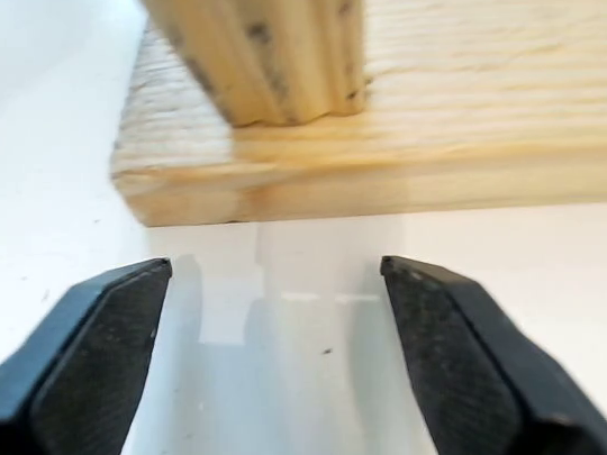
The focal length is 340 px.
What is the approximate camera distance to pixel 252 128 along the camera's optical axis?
0.099 m

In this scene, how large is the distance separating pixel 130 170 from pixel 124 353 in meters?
0.052

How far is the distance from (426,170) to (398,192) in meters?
0.011

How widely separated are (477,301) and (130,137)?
0.101 m

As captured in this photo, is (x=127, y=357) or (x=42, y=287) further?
(x=42, y=287)

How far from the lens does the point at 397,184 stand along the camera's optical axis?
0.099 m

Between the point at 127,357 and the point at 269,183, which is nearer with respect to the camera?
the point at 127,357

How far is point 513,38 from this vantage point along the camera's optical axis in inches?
4.03

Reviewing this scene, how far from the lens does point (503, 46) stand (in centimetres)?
10.1

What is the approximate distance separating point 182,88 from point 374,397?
0.108 m

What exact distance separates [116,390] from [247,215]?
62mm

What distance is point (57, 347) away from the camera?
55 mm

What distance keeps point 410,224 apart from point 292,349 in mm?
54

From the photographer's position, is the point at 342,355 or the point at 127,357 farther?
the point at 342,355

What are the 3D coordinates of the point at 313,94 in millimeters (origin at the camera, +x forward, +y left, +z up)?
(89, -2, 34)

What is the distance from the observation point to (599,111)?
9.0 centimetres

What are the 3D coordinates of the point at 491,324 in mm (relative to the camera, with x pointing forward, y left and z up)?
(61, -33, -17)

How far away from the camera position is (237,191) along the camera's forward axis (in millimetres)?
101

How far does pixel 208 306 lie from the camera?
10.5 centimetres

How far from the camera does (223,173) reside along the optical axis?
0.312ft

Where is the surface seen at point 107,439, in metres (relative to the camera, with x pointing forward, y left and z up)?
(0.063, 0.039, -0.042)
